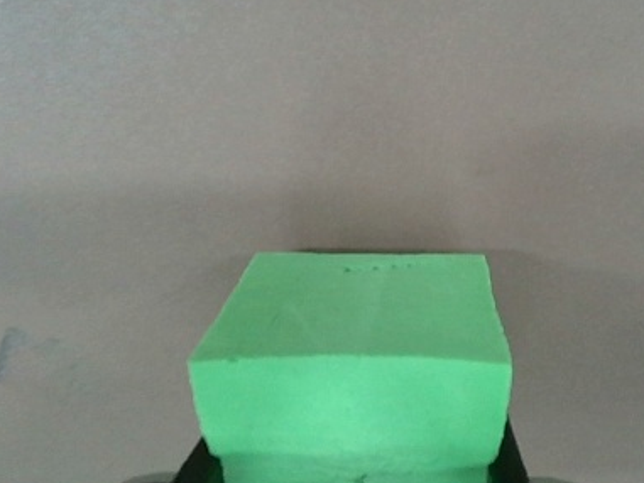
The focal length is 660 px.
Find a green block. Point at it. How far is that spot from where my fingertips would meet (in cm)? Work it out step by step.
Where the fingertips would meet: at (361, 465), depth ≈ 16.4 cm
Green block: at (350, 375), depth ≈ 12.2 cm
Forward = object depth − fingertip depth = 12.2 − 16.4 = -4.2 cm
Right of the fingertips ≈ 0.1 cm
Down from the fingertips ≈ -3.3 cm
Total distance = √(forward² + right² + down²) = √((-4.2)² + 0.1² + (-3.3)²) = 5.3 cm
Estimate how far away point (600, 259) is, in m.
0.184
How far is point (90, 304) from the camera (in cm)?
19.3
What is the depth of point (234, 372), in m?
0.123
